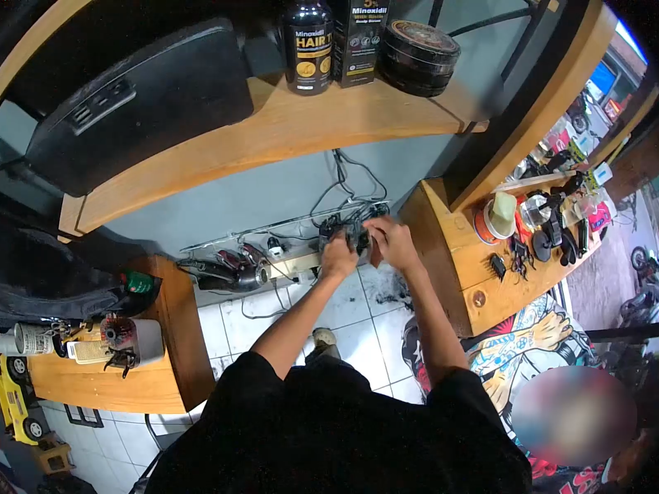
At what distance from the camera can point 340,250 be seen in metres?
0.492

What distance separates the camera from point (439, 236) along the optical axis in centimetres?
50.3

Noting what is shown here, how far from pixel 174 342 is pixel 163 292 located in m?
0.107

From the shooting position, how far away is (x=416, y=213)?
583mm

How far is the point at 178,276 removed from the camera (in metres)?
0.509

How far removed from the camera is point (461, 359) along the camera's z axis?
0.346 m

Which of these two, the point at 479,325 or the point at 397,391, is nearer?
the point at 479,325

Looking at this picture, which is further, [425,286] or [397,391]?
[397,391]

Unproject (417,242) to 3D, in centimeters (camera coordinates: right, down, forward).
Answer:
(22.2, -1.3, 60.9)

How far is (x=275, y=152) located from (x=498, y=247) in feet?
1.750

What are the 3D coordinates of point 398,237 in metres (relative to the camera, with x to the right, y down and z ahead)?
(0.123, -0.017, 0.439)

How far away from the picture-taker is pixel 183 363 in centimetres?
41.8

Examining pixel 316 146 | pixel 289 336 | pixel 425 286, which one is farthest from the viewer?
pixel 425 286

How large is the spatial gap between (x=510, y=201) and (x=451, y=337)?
281 millimetres

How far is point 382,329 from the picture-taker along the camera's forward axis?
4.197 feet

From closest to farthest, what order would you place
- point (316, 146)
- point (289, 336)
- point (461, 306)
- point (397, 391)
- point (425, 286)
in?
point (316, 146) → point (289, 336) → point (425, 286) → point (461, 306) → point (397, 391)

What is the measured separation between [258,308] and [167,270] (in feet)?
2.815

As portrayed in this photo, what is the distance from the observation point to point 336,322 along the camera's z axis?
1.273 metres

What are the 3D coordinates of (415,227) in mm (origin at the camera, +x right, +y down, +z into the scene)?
(216, -49, 613)

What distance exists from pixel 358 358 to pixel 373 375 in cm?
12.8

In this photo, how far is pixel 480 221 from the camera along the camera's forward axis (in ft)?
1.542

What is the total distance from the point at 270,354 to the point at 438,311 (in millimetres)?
277

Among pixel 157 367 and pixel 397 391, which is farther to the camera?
pixel 397 391
